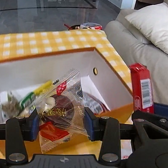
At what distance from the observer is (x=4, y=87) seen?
0.406 m

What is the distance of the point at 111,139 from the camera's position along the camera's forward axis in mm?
79

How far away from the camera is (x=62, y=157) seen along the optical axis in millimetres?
63

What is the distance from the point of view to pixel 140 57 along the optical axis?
0.755 meters

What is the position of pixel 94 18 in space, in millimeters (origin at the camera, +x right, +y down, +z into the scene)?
(157, -879, 2021)

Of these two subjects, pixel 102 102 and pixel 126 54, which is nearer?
pixel 102 102

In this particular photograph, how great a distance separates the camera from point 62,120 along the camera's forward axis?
5.09 inches

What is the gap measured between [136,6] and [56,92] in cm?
321.9

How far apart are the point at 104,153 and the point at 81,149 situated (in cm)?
30.2

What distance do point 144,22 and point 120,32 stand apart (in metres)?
0.182

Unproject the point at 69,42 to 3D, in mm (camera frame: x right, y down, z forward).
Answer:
(-60, -177, 659)

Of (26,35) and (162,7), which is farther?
(162,7)

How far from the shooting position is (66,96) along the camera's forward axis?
0.130 metres

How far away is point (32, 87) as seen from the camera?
1.469ft

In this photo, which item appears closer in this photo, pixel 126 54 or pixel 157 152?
pixel 157 152

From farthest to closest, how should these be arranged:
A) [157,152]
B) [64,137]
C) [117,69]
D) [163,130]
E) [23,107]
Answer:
1. [117,69]
2. [23,107]
3. [64,137]
4. [163,130]
5. [157,152]

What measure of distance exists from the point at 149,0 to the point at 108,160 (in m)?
3.765

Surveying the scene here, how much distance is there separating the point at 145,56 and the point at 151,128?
0.724 metres

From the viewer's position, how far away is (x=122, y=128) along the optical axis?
99 millimetres

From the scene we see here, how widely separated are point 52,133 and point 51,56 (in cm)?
30.2

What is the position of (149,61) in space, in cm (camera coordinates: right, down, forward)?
(32.0, -10.4, 71.9)

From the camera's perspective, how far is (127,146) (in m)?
0.365

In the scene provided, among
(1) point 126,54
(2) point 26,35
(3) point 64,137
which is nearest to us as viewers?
(3) point 64,137
